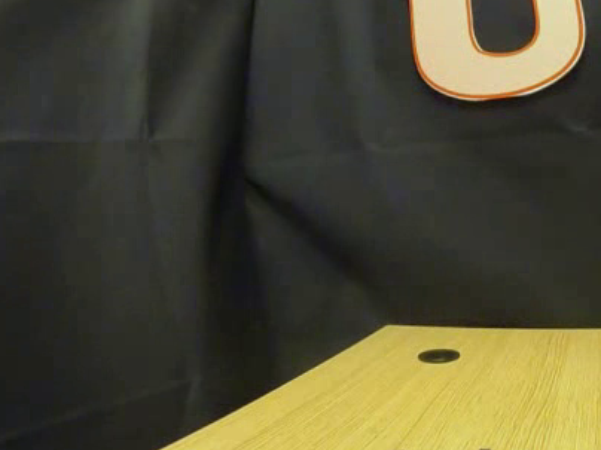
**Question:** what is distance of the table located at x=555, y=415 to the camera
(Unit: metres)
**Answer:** Looks like 0.380m.

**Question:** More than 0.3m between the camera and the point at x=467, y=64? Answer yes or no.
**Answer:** Yes

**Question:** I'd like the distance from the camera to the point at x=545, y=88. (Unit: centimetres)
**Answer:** Estimated at 61.3cm.

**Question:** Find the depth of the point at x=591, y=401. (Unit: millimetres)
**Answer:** 389mm, roughly.

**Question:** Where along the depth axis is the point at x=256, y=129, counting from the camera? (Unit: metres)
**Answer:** I'd estimate 0.914m.

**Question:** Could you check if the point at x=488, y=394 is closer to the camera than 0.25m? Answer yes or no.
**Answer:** No

